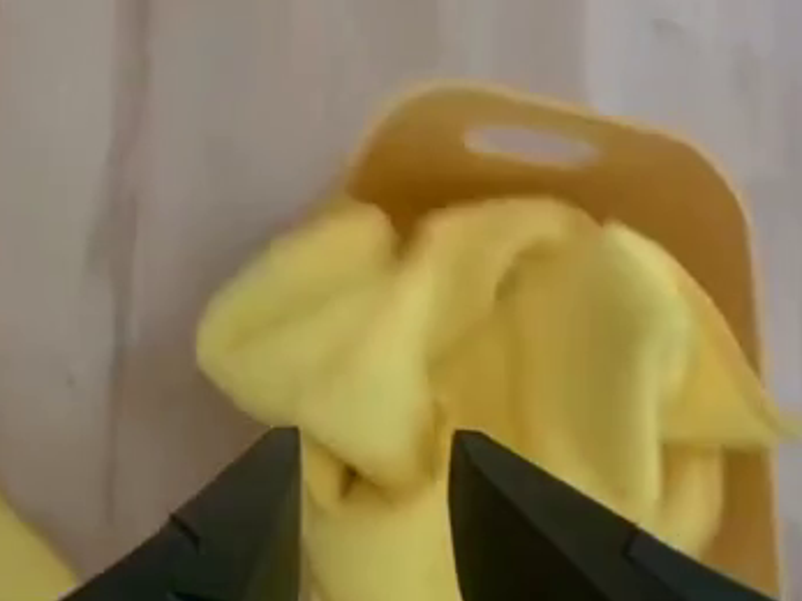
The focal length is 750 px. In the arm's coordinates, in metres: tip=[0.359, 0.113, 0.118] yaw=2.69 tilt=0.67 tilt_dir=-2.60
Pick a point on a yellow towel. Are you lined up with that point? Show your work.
Yellow towel: at (500, 320)
Going straight down, the gripper lands at: (186, 458)
Error right in the picture ≈ 0.065 m
Error up in the picture ≈ 0.035 m
Picture right, in the arm's axes = (cos(yaw), sin(yaw)) = (cos(2.69), sin(2.69)) = (-0.900, 0.436)
Picture up, in the arm's axes = (-sin(yaw), cos(yaw)) = (-0.436, -0.900)
Move = error right × picture right + error up × picture up = 0.065 × (-0.900, 0.436) + 0.035 × (-0.436, -0.900) = (-0.074, -0.003) m
Goal = tip + move = (0.359, 0.113) + (-0.074, -0.003) = (0.285, 0.110) m
Distance to move = √((-0.074)² + (-0.003)²) = 0.074 m
Lined up (within 0.02 m)? 0.074 ≥ 0.02, so no
